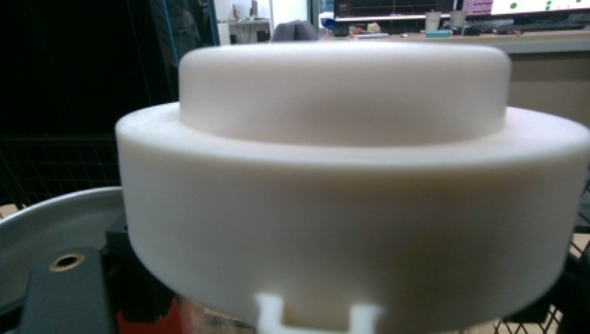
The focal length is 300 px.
**Question:** Estimate the camera's range to the surface at column 568, row 99. In m, please. Just the number.
**Answer:** 1.285

**Question:** How far from the camera would you say the surface at column 149, row 57 is? In m, please. Just the number.
**Answer:** 1.124

**Question:** Depth reading at the surface at column 106, row 84? In m, please. Just the number.
**Answer:** 1.152

**Question:** How much further away from here is the surface at column 241, row 17 than the surface at column 21, row 52? In m, please. Just the number.
**Answer:** 3.211

**Question:** Any idea how far the surface at column 31, row 74 is from the surface at column 21, row 52? In m, please. Just the number.
**Answer:** 0.076

